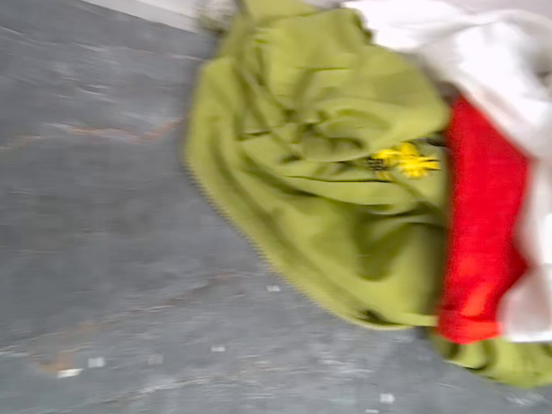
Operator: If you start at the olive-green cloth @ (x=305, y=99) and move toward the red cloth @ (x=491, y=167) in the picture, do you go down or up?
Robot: down
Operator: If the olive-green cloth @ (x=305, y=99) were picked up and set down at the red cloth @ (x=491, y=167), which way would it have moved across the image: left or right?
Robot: right
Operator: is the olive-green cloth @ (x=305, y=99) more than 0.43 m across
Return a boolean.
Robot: false
